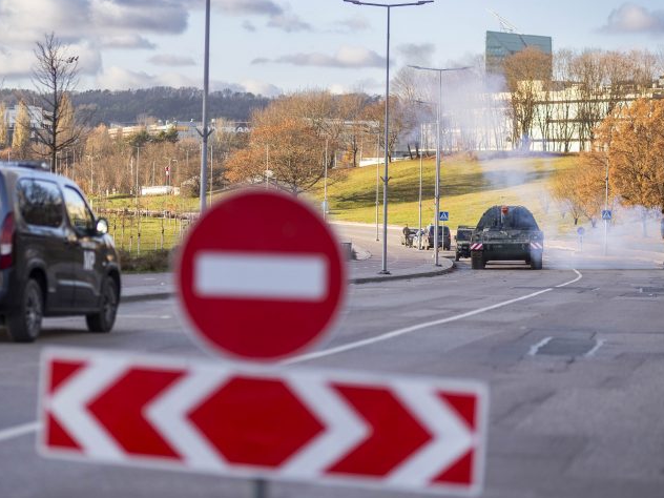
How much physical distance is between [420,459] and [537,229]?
2049 inches

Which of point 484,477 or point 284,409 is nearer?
point 284,409

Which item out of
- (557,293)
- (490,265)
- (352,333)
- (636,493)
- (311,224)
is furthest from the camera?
(490,265)

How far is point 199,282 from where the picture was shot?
14.6 feet

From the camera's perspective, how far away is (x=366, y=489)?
290 inches

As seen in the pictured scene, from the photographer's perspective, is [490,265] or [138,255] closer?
[138,255]

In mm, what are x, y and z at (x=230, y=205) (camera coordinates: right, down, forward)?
(-322, -138, 4353)

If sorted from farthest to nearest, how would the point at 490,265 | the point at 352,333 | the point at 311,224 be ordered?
the point at 490,265 → the point at 352,333 → the point at 311,224

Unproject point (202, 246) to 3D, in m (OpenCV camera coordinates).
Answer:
(-0.42, -0.01, 4.44)

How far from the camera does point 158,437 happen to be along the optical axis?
4.53 m

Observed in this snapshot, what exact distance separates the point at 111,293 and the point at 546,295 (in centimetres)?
1689

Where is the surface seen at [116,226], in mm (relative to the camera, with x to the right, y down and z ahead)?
(-10084, -1053, 63945)

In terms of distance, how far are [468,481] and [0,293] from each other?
1121 centimetres

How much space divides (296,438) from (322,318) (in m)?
0.39

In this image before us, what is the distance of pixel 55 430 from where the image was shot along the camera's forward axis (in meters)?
4.68

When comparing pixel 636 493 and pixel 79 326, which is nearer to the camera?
pixel 636 493

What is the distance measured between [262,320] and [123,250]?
3887 cm

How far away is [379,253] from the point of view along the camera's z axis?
70.2 m

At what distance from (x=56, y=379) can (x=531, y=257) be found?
169 feet

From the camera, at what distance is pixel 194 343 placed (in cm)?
1615

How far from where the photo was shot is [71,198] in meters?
17.1

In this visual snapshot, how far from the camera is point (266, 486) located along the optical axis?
15.3 feet

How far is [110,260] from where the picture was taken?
17.9 metres
